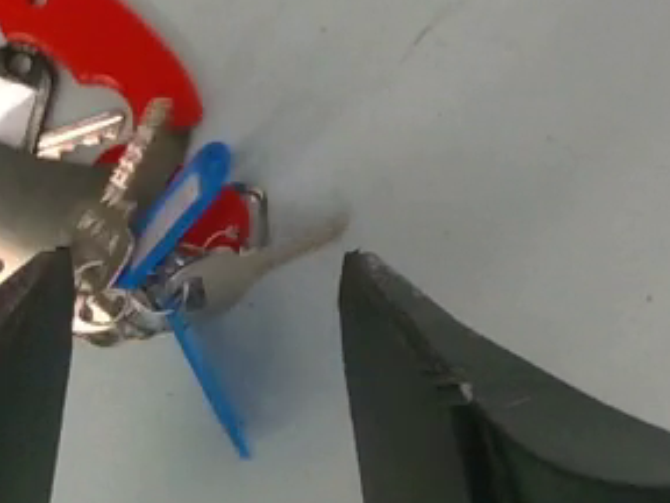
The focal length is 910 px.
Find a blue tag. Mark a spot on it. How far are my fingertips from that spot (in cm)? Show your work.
Where the fingertips would meet: at (205, 272), depth: about 14.9 cm
Blue tag: at (198, 180), depth: about 25.8 cm
Forward = object depth - fingertip depth = 25.8 - 14.9 = 10.9 cm
Right of the fingertips: about -0.3 cm
Down from the fingertips: about -1.4 cm
Straight-line distance = sqrt(forward^2 + right^2 + down^2) = sqrt(10.9^2 + (-0.3)^2 + (-1.4)^2) = 11.0 cm
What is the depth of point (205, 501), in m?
0.26
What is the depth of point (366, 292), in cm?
13.0
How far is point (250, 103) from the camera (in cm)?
26.9
